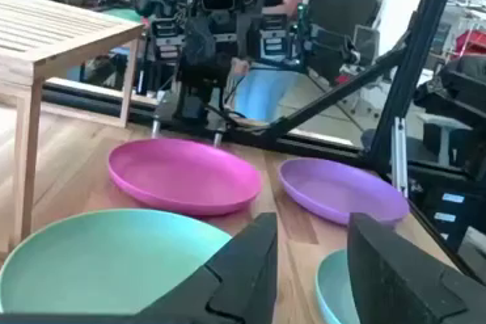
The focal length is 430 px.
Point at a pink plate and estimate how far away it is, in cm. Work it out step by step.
Location: (178, 175)
Endpoints: (109, 162), (258, 191)
Size in the image = sqrt((258 - 109)^2 + (191 - 162)^2) = 152 px
Real size: about 19.1 cm
Distance from the camera = focal length * real size / size in the image = 430 * 19.1 / 152 = 54.0 cm
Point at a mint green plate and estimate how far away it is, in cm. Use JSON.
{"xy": [106, 259], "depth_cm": 37.7}
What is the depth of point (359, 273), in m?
0.094
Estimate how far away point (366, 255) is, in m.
0.089
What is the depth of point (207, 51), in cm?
52.6
